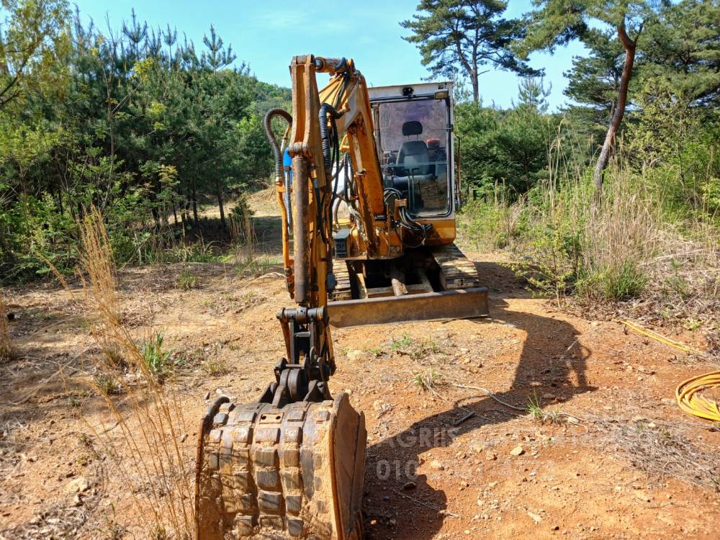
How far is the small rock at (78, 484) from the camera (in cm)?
315.8
